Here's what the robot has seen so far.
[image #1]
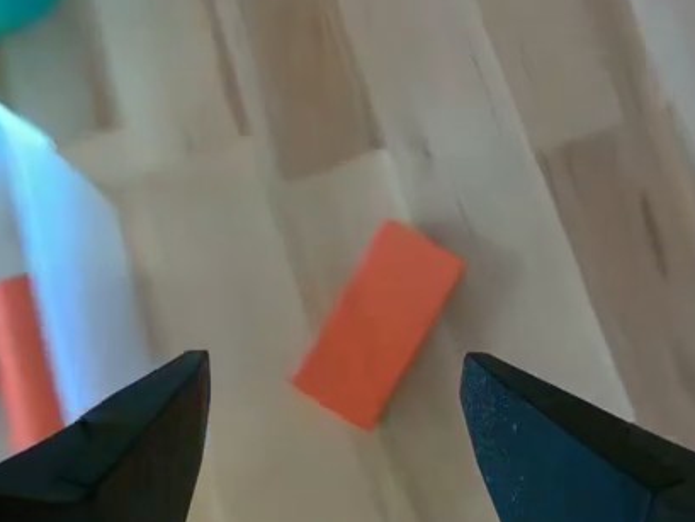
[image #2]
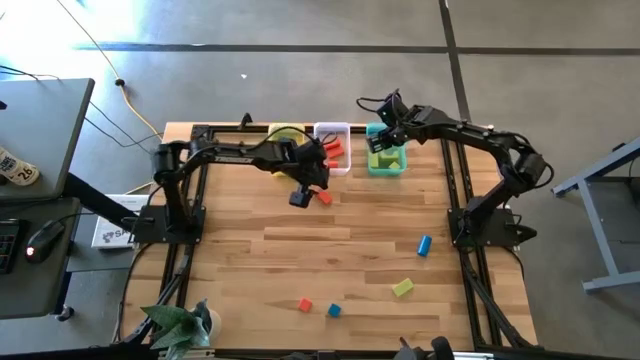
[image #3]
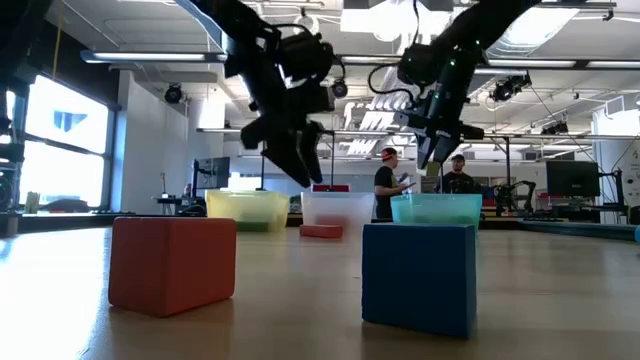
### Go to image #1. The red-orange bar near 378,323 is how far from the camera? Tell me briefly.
0.169 meters.

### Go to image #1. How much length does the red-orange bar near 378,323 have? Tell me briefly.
I make the red-orange bar near 378,323 about 0.060 meters.

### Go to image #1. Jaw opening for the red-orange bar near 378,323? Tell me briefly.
About 0.029 meters across.

